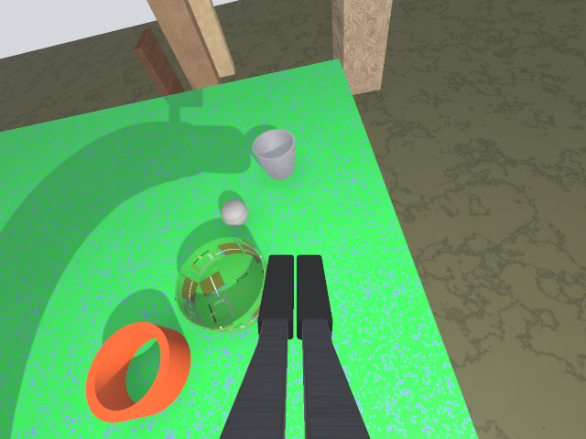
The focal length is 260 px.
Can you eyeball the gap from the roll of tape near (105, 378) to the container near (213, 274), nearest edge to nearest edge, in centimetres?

2.6 centimeters.

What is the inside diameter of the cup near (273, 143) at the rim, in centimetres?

6.4 centimeters.

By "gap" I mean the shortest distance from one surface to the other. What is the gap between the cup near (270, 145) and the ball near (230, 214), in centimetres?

6.9 centimeters.

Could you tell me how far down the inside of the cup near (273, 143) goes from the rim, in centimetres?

6.0 centimeters.

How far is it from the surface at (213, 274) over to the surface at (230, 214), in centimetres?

9.1 centimeters.

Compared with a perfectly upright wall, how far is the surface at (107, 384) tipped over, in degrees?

0°.

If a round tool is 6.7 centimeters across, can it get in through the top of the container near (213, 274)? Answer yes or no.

Yes.

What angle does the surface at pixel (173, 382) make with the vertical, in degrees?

0°.

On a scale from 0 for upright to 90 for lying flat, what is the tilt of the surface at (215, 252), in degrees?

3°.

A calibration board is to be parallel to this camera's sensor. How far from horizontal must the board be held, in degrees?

33°.

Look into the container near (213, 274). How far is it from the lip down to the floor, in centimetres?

4.4 centimeters.

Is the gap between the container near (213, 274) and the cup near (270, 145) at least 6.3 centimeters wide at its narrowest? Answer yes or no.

Yes.

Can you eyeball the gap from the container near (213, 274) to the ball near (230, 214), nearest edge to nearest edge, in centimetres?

3.8 centimeters.

